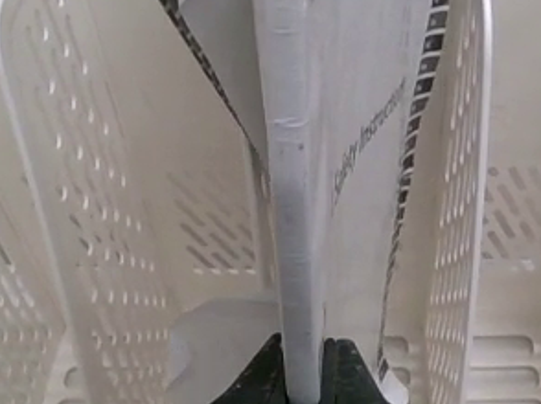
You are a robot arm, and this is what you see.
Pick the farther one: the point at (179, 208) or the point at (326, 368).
The point at (179, 208).

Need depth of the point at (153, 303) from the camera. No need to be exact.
Around 403 millimeters.

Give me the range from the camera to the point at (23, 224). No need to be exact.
Around 409 millimeters.

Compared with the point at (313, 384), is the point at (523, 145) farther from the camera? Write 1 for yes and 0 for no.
1

